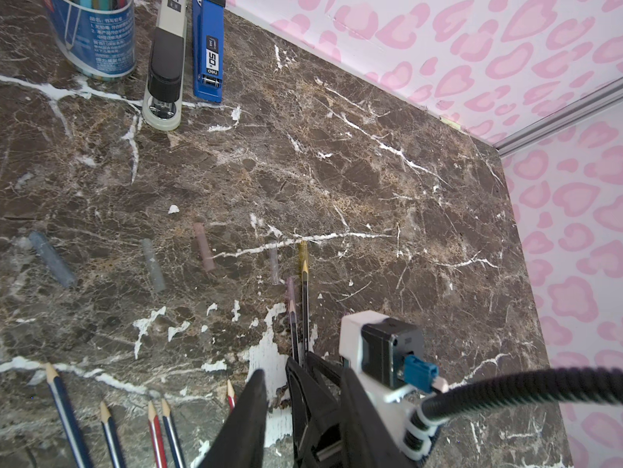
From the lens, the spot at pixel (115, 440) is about 19.7 centimeters away.
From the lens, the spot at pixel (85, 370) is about 20.1 centimeters away.
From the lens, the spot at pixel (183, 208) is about 27.0 centimeters away.
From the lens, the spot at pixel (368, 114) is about 46.6 centimeters away.
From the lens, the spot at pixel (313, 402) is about 20.4 centimeters away.
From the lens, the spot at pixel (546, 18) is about 43.8 centimeters away.
